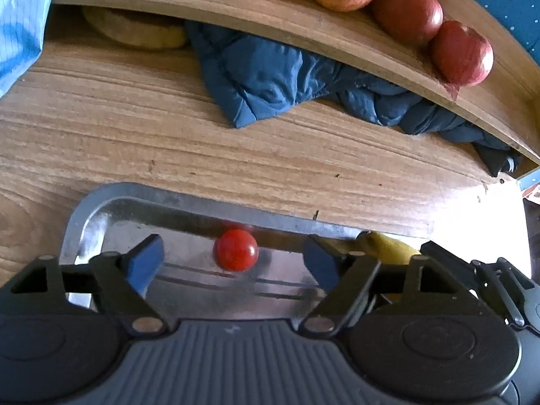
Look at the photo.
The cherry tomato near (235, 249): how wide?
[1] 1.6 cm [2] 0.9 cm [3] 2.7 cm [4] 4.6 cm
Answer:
[3]
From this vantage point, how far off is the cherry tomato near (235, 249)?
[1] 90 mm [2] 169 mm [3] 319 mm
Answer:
[2]
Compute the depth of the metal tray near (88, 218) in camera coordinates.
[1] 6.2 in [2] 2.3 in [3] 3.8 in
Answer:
[1]
